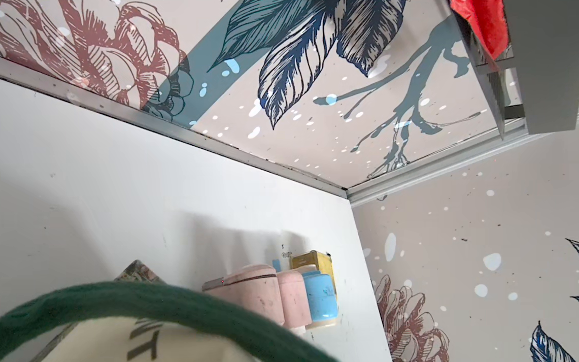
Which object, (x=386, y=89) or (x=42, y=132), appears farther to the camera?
(x=386, y=89)

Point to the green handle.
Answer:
(110, 305)

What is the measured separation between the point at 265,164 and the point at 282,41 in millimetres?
257

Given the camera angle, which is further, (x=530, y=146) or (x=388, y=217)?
(x=388, y=217)

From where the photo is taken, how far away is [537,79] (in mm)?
303

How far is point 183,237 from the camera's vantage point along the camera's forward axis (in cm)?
40.0

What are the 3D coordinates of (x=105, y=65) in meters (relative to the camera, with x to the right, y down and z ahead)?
(-0.210, -0.124, 0.365)

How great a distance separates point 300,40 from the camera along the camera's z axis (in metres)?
0.440

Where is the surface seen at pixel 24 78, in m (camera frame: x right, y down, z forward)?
(-0.272, -0.100, 0.313)

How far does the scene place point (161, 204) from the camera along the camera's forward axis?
1.276 feet

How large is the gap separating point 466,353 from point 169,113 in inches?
29.86

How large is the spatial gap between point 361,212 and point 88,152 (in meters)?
0.760

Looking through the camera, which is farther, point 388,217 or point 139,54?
point 388,217

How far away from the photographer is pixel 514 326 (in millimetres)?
753

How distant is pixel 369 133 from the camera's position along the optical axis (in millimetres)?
715

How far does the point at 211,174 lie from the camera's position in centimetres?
49.0

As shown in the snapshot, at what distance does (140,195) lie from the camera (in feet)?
1.207

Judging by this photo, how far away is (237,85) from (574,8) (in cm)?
33.9
